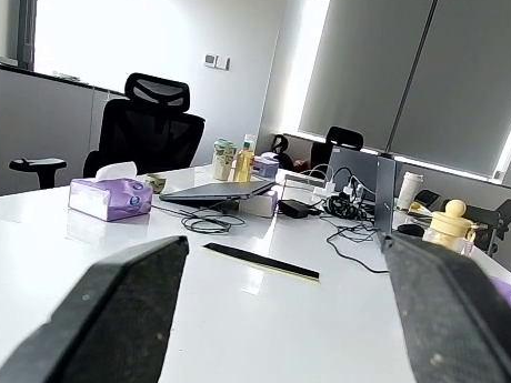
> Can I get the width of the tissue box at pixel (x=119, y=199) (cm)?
7.8
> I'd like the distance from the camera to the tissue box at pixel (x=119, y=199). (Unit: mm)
633
